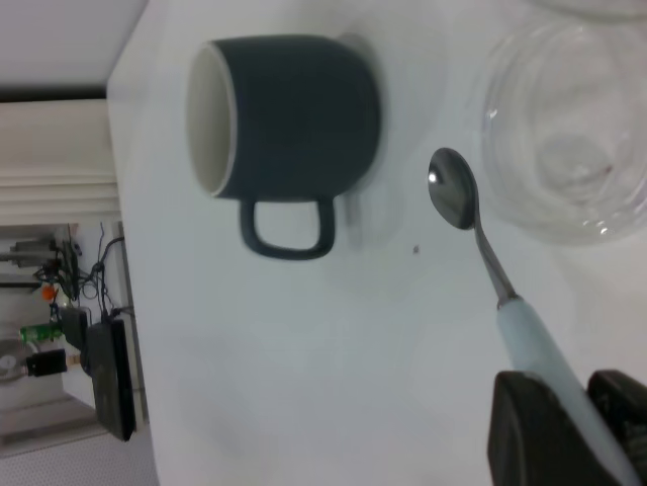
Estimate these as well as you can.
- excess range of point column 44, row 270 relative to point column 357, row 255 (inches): 63.9
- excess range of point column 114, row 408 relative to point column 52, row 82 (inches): 18.5
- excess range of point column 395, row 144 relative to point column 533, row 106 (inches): 3.2
